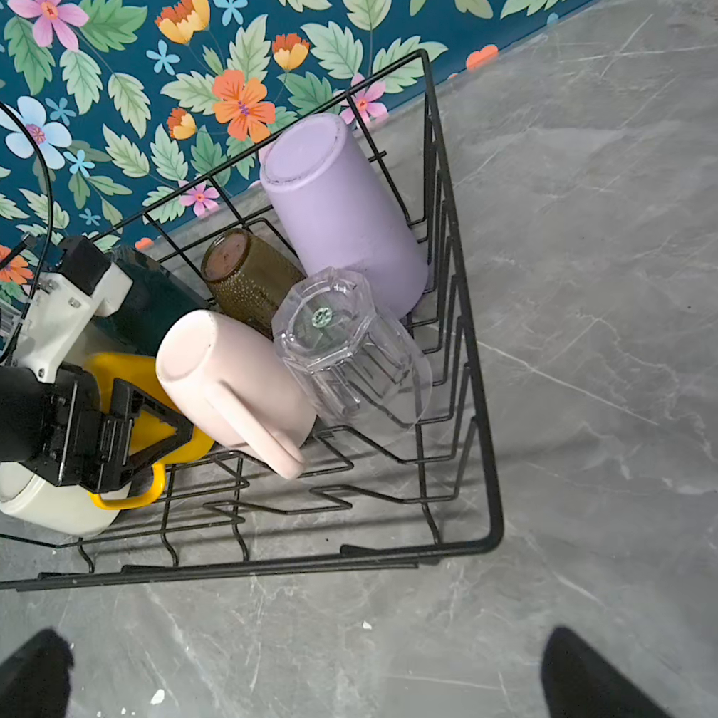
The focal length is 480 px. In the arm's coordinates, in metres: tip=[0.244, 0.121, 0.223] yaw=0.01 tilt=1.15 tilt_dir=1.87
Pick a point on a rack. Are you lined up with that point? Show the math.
Rack: at (398, 504)
Spot straight below the gripper: (526, 695)
Error right in the picture ≈ -0.053 m
Error up in the picture ≈ 0.105 m
Picture right, in the arm's axes = (cos(yaw), sin(yaw)) = (cos(0.01), sin(0.01)) = (1.000, 0.010)
Picture up, in the arm's axes = (-sin(yaw), cos(yaw)) = (-0.010, 1.000)
Move = error right × picture right + error up × picture up = -0.053 × (1.000, 0.010) + 0.105 × (-0.010, 1.000) = (-0.054, 0.104) m
New position = tip + move = (0.244, 0.121) + (-0.054, 0.104) = (0.190, 0.225) m
Length of the move = √((-0.054)² + 0.104²) = 0.117 m
Lined up (within 0.02 m)? 0.117 ≥ 0.02, so no
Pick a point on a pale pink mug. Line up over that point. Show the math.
Pale pink mug: at (227, 382)
Spot straight below the gripper: (526, 695)
Error right in the picture ≈ -0.110 m
Error up in the picture ≈ 0.154 m
Picture right, in the arm's axes = (cos(yaw), sin(yaw)) = (cos(0.01), sin(0.01)) = (1.000, 0.010)
Picture up, in the arm's axes = (-sin(yaw), cos(yaw)) = (-0.010, 1.000)
Move = error right × picture right + error up × picture up = -0.110 × (1.000, 0.010) + 0.154 × (-0.010, 1.000) = (-0.112, 0.153) m
New position = tip + move = (0.244, 0.121) + (-0.112, 0.153) = (0.132, 0.274) m
Length of the move = √((-0.112)² + 0.153²) = 0.190 m
Lined up before the move (within 0.02 m)? 0.190 ≥ 0.02, so no
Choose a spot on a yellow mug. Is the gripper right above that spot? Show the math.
Yellow mug: at (108, 365)
Spot straight below the gripper: (526, 695)
Error right in the picture ≈ -0.220 m
Error up in the picture ≈ 0.202 m
Picture right, in the arm's axes = (cos(yaw), sin(yaw)) = (cos(0.01), sin(0.01)) = (1.000, 0.010)
Picture up, in the arm's axes = (-sin(yaw), cos(yaw)) = (-0.010, 1.000)
Move = error right × picture right + error up × picture up = -0.220 × (1.000, 0.010) + 0.202 × (-0.010, 1.000) = (-0.222, 0.200) m
New position = tip + move = (0.244, 0.121) + (-0.222, 0.200) = (0.022, 0.321) m
Length of the move = √((-0.222)² + 0.200²) = 0.299 m
Lined up (within 0.02 m)? 0.299 ≥ 0.02, so no
